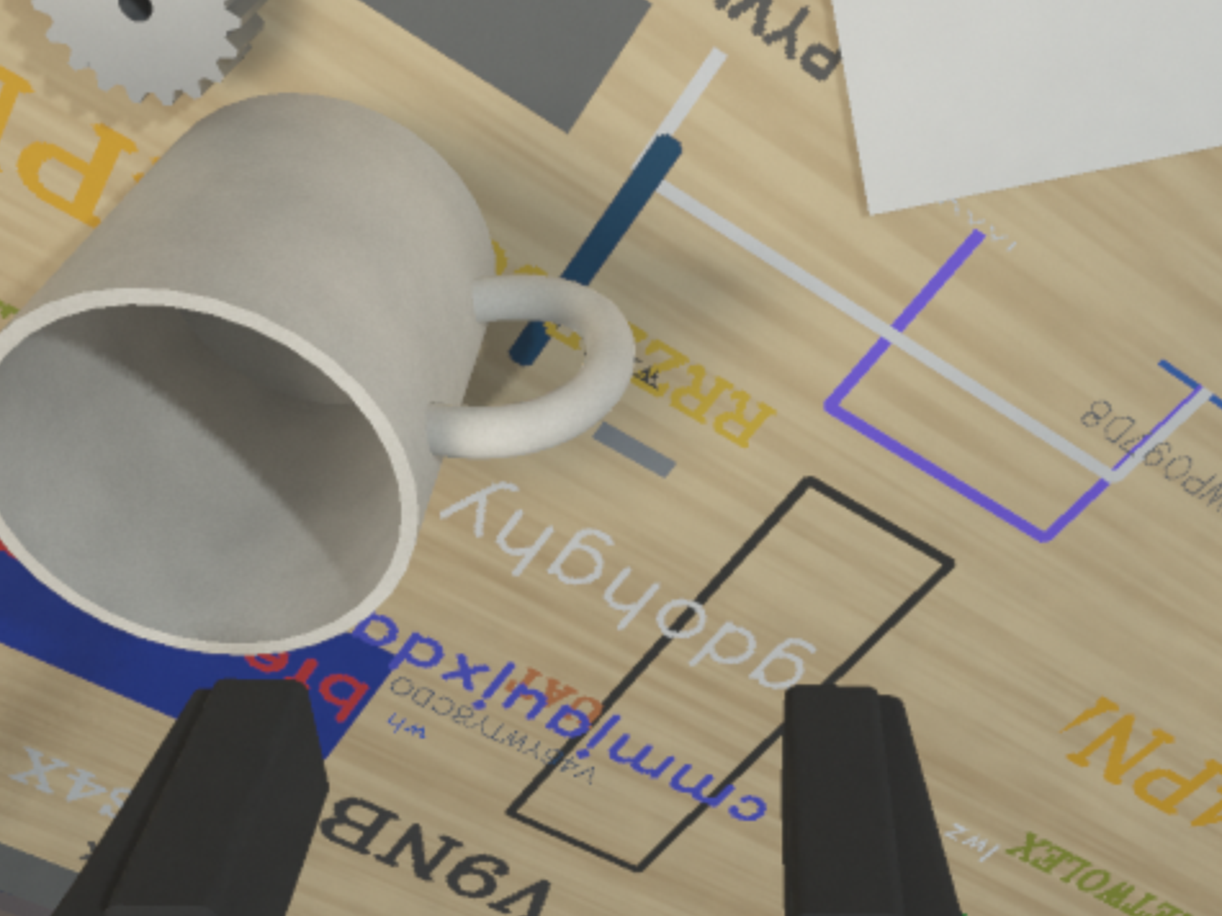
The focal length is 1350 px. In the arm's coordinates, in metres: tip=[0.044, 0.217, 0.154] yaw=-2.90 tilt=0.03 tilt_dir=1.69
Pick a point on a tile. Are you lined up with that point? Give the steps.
Tile: pixel (1066, 14)
Spot straight below the gripper: (669, 25)
Offset right in the image: about 0.083 m
Offset up in the image: about 0.004 m
Image right, in the arm's axes = (cos(yaw), sin(yaw)) = (cos(-2.90), sin(-2.90)) = (-0.971, -0.239)
Image up, in the arm's axes = (-sin(yaw), cos(yaw)) = (0.239, -0.971)
Move = offset right * image right + offset up * image up = 0.083 * (-0.971, -0.239) + 0.004 * (0.239, -0.971) = (-0.080, -0.024) m
Goal = tip + move = (0.044, 0.217) + (-0.080, -0.024) = (-0.036, 0.193) m
Distance to move = sqrt((-0.080)^2 + (-0.024)^2) = 0.084 m
Lined up (within 0.02 m)? 0.084 >= 0.02, so no
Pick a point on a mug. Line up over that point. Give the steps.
Mug: pixel (230, 428)
Spot straight below the gripper: (669, 25)
Offset right in the image: about -0.103 m
Offset up in the image: about -0.087 m
Image right, in the arm's axes = (cos(yaw), sin(yaw)) = (cos(-2.90), sin(-2.90)) = (-0.971, -0.239)
Image up, in the arm's axes = (-sin(yaw), cos(yaw)) = (0.239, -0.971)
Move = offset right * image right + offset up * image up = -0.103 * (-0.971, -0.239) + (-0.087) * (0.239, -0.971) = (0.079, 0.109) m
Goal = tip + move = (0.044, 0.217) + (0.079, 0.109) = (0.123, 0.326) m
Distance to move = sqrt(0.079^2 + 0.109^2) = 0.135 m
Lined up to begin with (within 0.02 m)? 0.135 >= 0.02, so no
